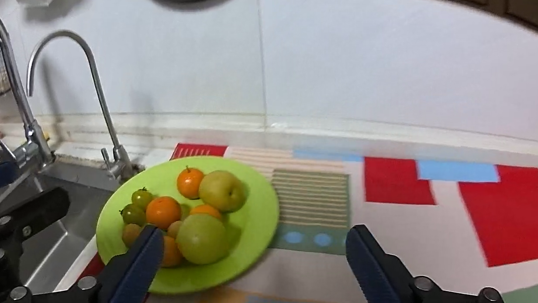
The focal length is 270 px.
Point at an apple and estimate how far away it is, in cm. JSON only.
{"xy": [223, 191], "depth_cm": 29.3}
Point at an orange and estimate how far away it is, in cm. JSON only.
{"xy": [162, 210], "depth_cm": 27.7}
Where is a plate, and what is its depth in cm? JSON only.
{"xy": [254, 221], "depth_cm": 28.9}
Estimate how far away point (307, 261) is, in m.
0.25
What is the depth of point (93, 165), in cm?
45.5
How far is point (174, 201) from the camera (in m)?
0.29
